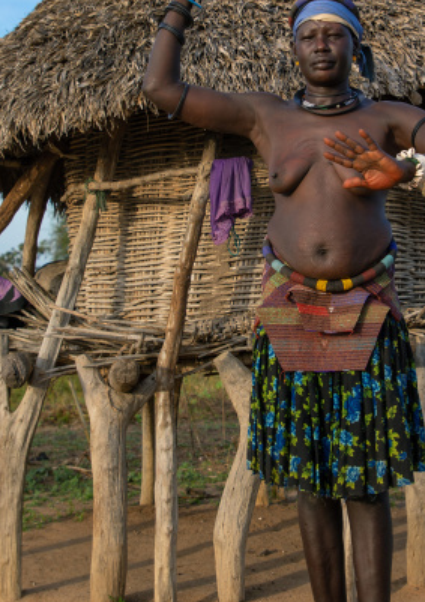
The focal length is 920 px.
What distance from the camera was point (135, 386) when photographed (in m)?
4.67

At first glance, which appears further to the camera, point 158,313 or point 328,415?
point 158,313

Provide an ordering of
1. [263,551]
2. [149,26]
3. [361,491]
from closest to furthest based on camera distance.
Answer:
1. [361,491]
2. [149,26]
3. [263,551]

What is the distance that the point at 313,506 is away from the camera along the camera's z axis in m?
3.02

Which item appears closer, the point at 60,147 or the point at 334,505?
the point at 334,505

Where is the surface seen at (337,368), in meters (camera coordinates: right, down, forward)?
(0.40, 0.21, 2.96)

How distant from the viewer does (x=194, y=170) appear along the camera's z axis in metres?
4.65

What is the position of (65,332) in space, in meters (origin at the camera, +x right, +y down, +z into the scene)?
(-0.76, 0.16, 4.87)

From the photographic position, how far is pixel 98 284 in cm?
522

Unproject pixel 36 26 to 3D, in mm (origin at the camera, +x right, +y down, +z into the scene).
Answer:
(-998, -1558, 5180)

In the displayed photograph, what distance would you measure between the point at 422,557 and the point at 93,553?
62.2 inches

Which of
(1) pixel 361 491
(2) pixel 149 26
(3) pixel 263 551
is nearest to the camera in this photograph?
(1) pixel 361 491

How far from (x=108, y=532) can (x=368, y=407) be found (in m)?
1.92

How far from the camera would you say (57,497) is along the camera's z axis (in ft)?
23.2

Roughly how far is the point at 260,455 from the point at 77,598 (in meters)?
1.95

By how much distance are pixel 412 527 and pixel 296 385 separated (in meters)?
1.93

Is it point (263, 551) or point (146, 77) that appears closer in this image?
point (146, 77)

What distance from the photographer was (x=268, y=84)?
4371 mm

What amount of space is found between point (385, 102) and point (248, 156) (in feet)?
5.92

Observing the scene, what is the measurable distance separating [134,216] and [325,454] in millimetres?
2451

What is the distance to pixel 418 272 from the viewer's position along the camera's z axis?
5.17 meters

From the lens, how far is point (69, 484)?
7.33m

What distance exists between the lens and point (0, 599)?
466cm
